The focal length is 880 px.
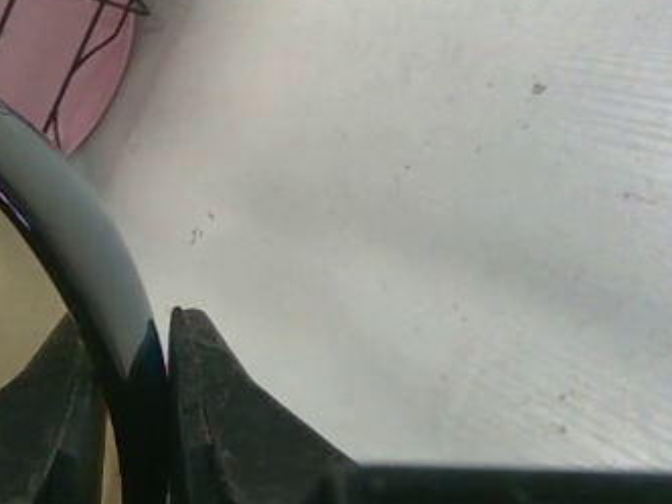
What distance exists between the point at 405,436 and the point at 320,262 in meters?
0.086

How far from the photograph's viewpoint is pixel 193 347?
117 millimetres

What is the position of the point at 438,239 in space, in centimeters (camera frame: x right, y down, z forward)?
(3.9, -0.5, 36.6)

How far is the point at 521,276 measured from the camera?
0.340 metres

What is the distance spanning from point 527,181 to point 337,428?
13.3cm

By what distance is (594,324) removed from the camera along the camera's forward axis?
0.322 metres

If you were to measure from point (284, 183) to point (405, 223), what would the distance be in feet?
0.249

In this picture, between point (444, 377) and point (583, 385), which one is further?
point (444, 377)

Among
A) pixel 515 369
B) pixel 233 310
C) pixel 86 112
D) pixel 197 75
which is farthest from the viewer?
pixel 86 112

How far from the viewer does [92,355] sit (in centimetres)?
11.0

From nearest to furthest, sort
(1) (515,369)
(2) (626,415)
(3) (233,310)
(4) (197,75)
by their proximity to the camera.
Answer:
(2) (626,415) → (1) (515,369) → (3) (233,310) → (4) (197,75)

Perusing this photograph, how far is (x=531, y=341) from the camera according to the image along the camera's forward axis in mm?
336

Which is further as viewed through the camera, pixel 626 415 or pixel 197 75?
pixel 197 75

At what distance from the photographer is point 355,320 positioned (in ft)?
1.280

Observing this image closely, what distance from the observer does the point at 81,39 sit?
1.541ft

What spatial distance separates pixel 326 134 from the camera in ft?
1.350

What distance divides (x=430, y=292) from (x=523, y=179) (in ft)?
0.190

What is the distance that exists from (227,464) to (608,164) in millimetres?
268

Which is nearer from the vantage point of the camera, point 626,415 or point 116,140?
point 626,415

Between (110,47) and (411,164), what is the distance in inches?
8.52

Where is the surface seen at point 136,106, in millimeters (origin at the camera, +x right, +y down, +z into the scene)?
(-120, -88, 518)

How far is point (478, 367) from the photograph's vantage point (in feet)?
1.144

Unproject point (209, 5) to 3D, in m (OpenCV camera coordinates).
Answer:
(-0.070, -0.137, 0.480)
